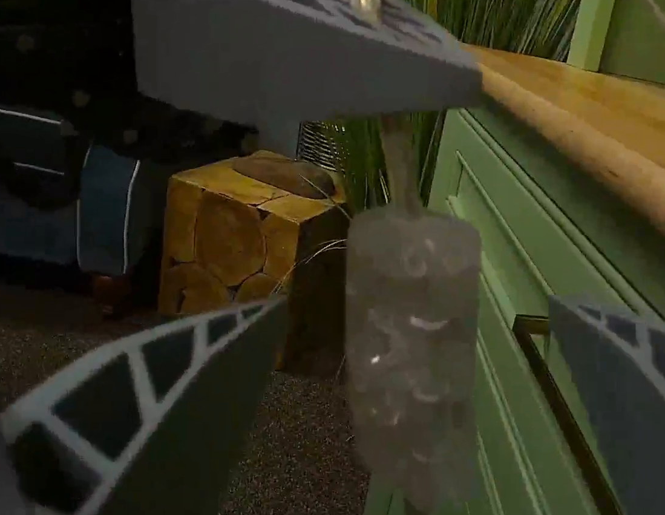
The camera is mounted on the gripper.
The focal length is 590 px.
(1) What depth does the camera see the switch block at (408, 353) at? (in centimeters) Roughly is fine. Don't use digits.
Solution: Eleven centimetres.
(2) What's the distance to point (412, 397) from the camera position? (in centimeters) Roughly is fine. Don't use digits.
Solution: Eleven centimetres.
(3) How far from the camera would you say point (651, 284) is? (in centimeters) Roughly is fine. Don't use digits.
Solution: Twenty-two centimetres.
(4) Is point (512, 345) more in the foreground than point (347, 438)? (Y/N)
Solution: Y.
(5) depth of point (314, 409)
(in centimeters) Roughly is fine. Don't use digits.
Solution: One hundred twenty-five centimetres.
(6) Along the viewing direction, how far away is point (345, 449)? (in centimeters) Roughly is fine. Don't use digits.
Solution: One hundred sixteen centimetres.
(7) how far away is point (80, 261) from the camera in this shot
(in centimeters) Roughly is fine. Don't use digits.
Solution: One hundred thirty-three centimetres.
